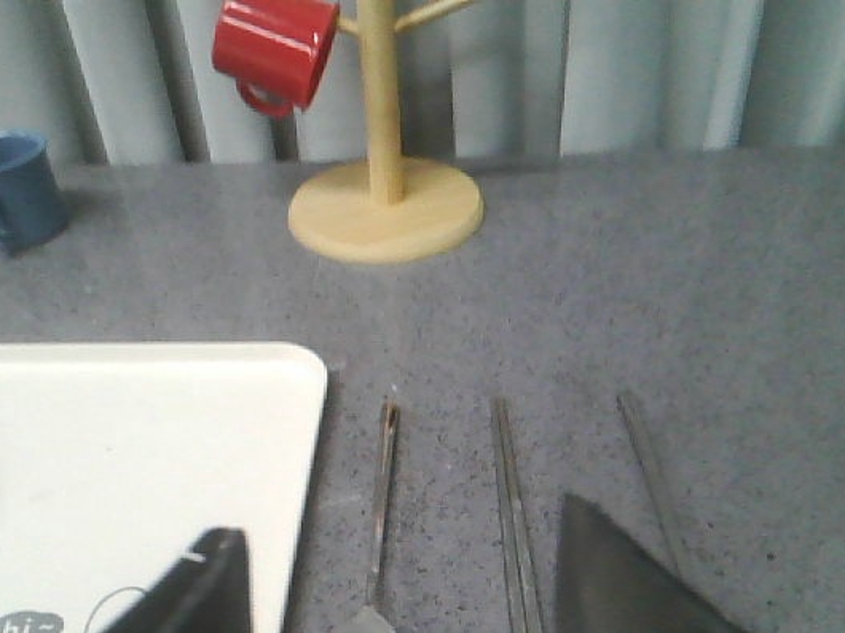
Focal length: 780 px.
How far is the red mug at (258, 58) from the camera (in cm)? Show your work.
Actual size ~ 7.3 cm
Edges: (212, 58), (326, 58)
Size in pixels = 326 - 212 = 114 px
Depth = focal length * actual size / size in pixels = 780 * 7.3 / 114 = 49.9 cm
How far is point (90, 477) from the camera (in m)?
0.405
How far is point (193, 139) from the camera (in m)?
0.700
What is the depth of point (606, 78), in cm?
62.3
